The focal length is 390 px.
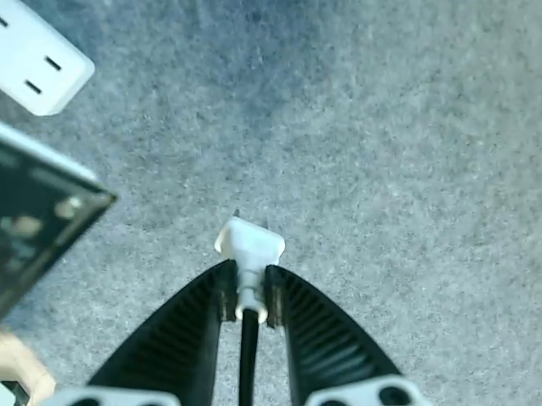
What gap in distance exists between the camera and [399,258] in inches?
10.66

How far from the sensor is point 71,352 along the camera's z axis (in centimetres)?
21.4

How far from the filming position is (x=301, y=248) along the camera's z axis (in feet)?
0.798

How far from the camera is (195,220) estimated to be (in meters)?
0.215

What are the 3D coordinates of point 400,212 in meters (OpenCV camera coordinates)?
(0.087, 0.007, 0.260)

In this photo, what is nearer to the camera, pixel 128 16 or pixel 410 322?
pixel 128 16

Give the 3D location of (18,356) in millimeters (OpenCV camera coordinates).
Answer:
(-132, 81, 202)

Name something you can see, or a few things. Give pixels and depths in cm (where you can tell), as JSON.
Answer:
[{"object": "outlet block", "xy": [38, 63], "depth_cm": 16.8}, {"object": "white two-prong plug", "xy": [251, 244]}]

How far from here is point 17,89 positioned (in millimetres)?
168

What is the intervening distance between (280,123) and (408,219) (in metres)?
0.115

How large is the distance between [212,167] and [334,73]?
0.285 ft

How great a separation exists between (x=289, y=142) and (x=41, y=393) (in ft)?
0.644

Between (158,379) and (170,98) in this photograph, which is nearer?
(158,379)

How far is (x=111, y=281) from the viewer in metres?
0.209

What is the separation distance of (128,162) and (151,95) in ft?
0.117

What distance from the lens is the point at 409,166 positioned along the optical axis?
25.2cm

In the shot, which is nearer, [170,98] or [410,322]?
[170,98]

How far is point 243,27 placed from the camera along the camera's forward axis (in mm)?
194
